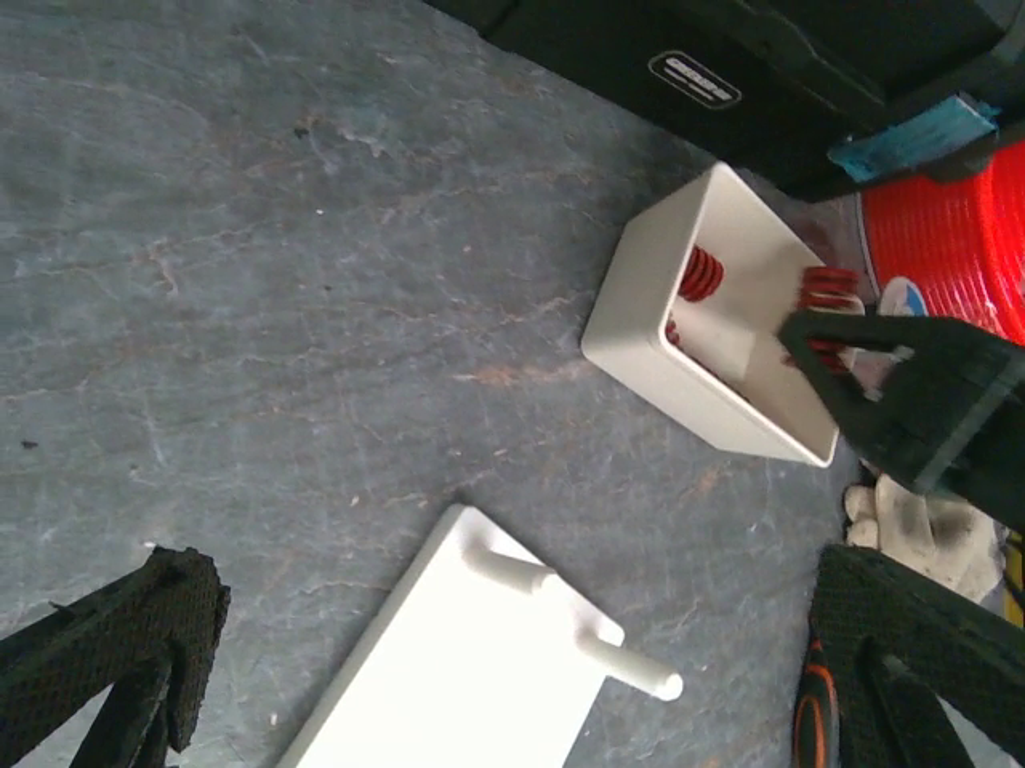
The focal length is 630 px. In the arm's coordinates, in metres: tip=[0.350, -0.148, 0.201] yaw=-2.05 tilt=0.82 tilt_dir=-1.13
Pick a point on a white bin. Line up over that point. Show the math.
White bin: at (673, 362)
Going straight down, the gripper lands at: (276, 540)
Error right in the image ≈ 0.165 m
Error up in the image ≈ 0.081 m
Image right, in the arm's axes = (cos(yaw), sin(yaw)) = (cos(-2.05), sin(-2.05)) = (-0.461, -0.887)
Image up, in the arm's axes = (-sin(yaw), cos(yaw)) = (0.887, -0.461)
Move = error right × image right + error up × image up = 0.165 × (-0.461, -0.887) + 0.081 × (0.887, -0.461) = (-0.004, -0.184) m
Target = tip + move = (0.350, -0.148) + (-0.004, -0.184) = (0.346, -0.332) m
Length of the move = √((-0.004)² + (-0.184)²) = 0.184 m
Lined up before moving (within 0.02 m)? 0.184 ≥ 0.02, so no
